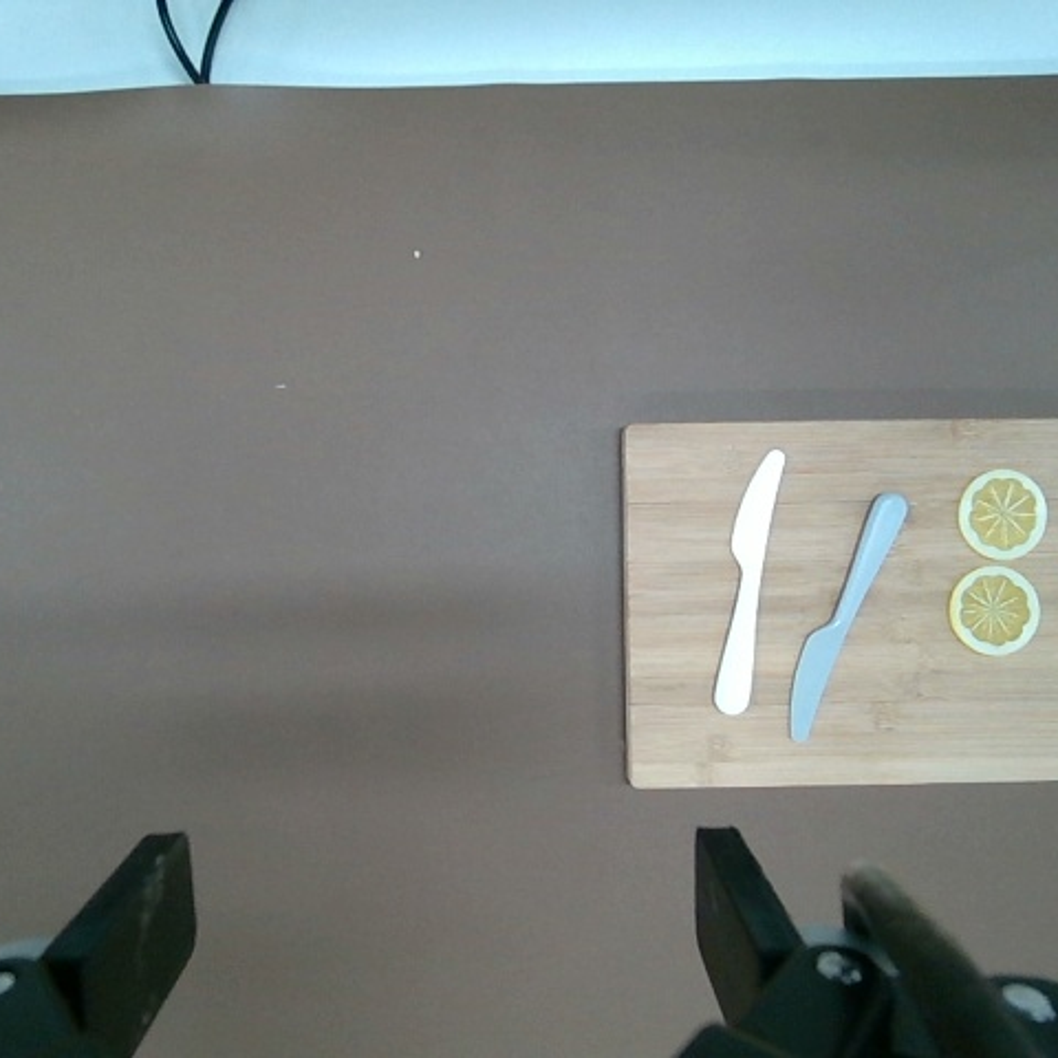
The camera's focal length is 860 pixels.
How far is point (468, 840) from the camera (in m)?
0.57
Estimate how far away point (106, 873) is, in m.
0.57
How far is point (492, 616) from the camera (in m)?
0.57
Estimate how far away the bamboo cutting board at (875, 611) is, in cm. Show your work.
Real span ≈ 23.5 cm
Edges: (872, 423), (878, 782)
Apparent span = √((878 - 872)² + (782 - 423)²) = 359 px
Depth = focal length · real span / apparent span = 860 · 23.5 / 359 = 56.3 cm
